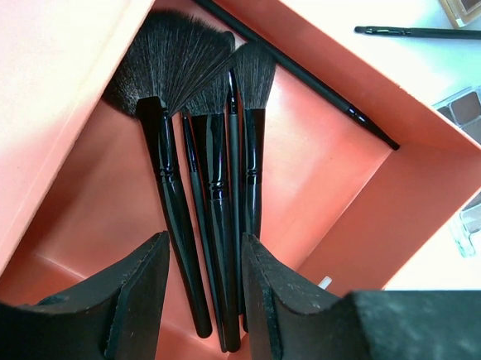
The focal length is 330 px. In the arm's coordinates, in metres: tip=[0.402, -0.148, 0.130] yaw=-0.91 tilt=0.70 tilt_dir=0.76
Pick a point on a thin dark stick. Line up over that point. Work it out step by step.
Thin dark stick: at (307, 83)
Spot straight below the gripper: (211, 222)
Gap right in the image: about 0.050 m
Gap up in the image: about 0.074 m
Image right, in the arm's axes = (cos(yaw), sin(yaw)) = (cos(-0.91), sin(-0.91)) = (0.614, -0.790)
Image up, in the arm's axes = (-sin(yaw), cos(yaw)) = (0.790, 0.614)
Move = gap right * image right + gap up * image up = 0.050 * (0.614, -0.790) + 0.074 * (0.790, 0.614) = (0.089, 0.006) m
New position = tip + move = (0.402, -0.148) + (0.089, 0.006) = (0.491, -0.142) m
Length of the move = sqrt(0.089^2 + 0.006^2) = 0.089 m
Lined up already (within 0.02 m)? 0.089 >= 0.02, so no
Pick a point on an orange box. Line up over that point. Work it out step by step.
Orange box: at (76, 199)
Spot straight below the gripper: (211, 222)
Gap right in the image: about -0.080 m
Gap up in the image: about 0.011 m
Image right, in the arm's axes = (cos(yaw), sin(yaw)) = (cos(-0.91), sin(-0.91)) = (0.614, -0.790)
Image up, in the arm's axes = (-sin(yaw), cos(yaw)) = (0.790, 0.614)
Move = gap right * image right + gap up * image up = -0.080 * (0.614, -0.790) + 0.011 * (0.790, 0.614) = (-0.040, 0.070) m
New position = tip + move = (0.402, -0.148) + (-0.040, 0.070) = (0.362, -0.078) m
Length of the move = sqrt((-0.040)^2 + 0.070^2) = 0.081 m
Lined up already (within 0.02 m)? 0.081 >= 0.02, so no
